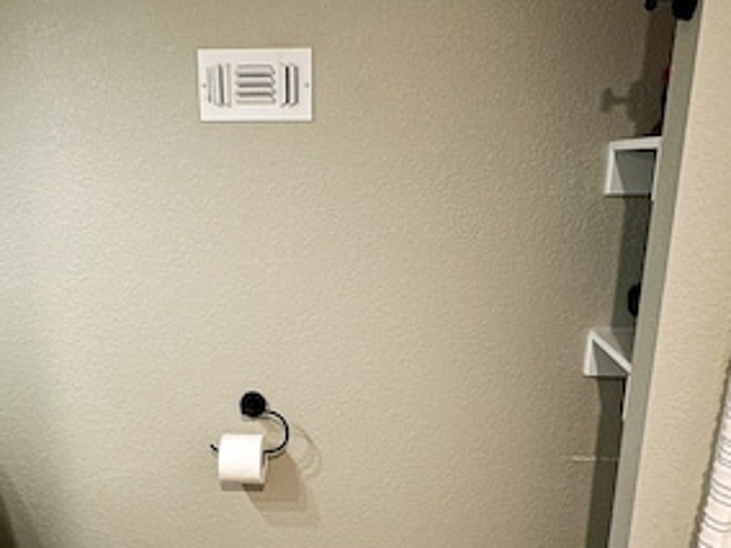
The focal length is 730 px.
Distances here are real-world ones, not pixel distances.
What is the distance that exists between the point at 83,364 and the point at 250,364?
1.46 ft

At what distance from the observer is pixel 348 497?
1924 millimetres

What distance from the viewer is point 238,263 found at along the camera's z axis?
1.84 meters

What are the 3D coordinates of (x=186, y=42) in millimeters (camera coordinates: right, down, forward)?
(-411, -506, 1757)

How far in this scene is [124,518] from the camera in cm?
195

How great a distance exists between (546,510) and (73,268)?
1.38m

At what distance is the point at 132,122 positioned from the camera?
1786 mm

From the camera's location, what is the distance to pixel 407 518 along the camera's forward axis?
1923 mm

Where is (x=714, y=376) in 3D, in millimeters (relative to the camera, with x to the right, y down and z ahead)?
(615, 191, 1321)

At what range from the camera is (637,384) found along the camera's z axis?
1415 mm

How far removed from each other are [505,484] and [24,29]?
161 cm

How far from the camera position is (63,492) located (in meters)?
1.93

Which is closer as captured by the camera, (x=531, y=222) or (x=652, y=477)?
(x=652, y=477)

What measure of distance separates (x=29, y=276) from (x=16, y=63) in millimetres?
496

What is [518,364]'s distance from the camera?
1846 millimetres

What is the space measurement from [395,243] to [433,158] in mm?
212

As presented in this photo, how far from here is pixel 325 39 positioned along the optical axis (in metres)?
1.75

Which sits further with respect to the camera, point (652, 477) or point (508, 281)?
point (508, 281)

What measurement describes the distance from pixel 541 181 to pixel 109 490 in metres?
1.39

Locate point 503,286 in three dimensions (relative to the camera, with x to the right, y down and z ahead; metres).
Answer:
(0.33, 0.04, 1.82)
